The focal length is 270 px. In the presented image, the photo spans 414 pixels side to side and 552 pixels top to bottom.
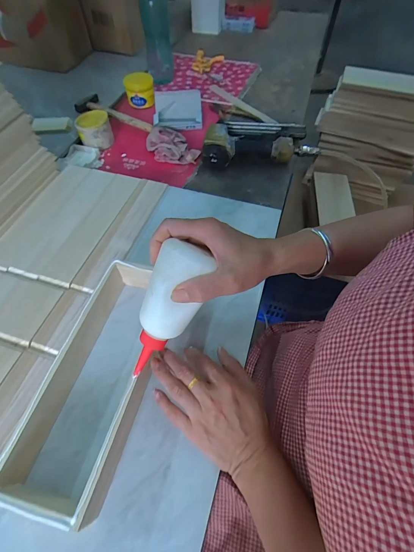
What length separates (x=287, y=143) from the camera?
0.57 metres

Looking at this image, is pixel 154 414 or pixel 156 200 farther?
pixel 156 200

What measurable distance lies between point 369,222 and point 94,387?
40.5cm

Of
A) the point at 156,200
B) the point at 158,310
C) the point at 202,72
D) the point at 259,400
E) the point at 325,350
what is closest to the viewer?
the point at 325,350

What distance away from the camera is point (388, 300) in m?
0.18

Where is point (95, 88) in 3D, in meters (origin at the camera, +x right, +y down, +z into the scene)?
(-0.395, -0.665, 0.964)

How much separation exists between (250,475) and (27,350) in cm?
32.6

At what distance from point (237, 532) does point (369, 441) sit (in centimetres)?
27.6

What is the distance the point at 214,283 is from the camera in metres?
0.25

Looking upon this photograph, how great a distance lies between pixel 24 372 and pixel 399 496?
0.41 metres

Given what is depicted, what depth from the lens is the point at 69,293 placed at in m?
0.42

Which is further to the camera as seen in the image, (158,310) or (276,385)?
(276,385)

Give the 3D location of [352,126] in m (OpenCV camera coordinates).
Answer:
(0.414, -0.428, 0.776)

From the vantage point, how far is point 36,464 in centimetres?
30.8

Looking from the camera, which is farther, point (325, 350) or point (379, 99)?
point (379, 99)

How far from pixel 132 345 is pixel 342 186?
0.82 metres

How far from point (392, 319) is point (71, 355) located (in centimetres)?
36.7

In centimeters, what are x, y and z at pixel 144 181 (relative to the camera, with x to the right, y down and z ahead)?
(-13.0, -19.6, 56.4)

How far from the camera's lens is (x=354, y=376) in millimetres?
170

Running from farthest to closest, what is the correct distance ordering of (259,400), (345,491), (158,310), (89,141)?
(89,141) → (259,400) → (158,310) → (345,491)

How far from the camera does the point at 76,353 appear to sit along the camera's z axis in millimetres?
371

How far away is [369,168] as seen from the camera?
847 millimetres

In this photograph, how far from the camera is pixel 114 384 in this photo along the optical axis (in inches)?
14.13
